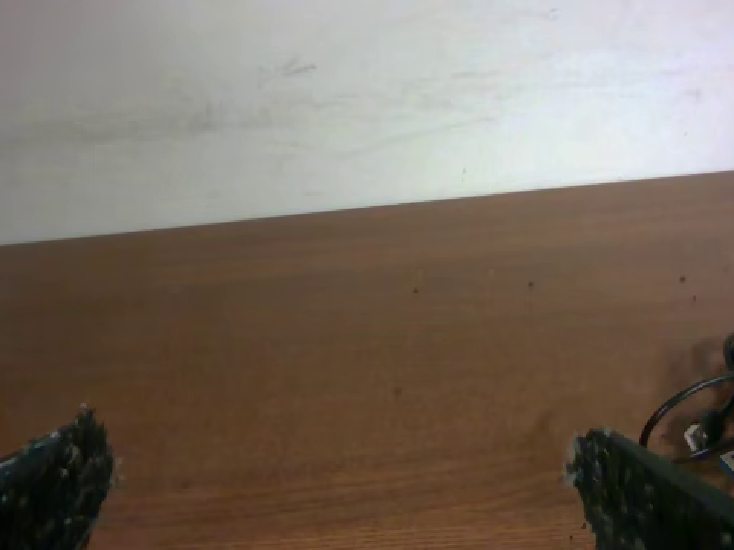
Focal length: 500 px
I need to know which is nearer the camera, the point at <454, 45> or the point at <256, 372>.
the point at <256, 372>

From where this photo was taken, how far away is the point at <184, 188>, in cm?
61.4 cm

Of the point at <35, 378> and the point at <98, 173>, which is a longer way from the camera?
the point at <98, 173>

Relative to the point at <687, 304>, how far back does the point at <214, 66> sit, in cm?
14.7 cm

